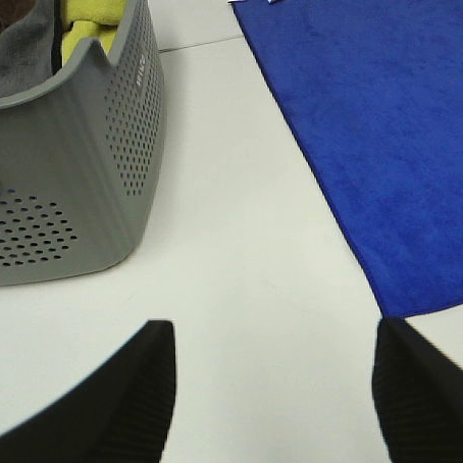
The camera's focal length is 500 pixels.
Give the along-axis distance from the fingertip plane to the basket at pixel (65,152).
23.4 centimeters ahead.

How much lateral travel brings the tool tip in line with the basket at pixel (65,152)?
Best guess: 13.6 centimeters to the left.

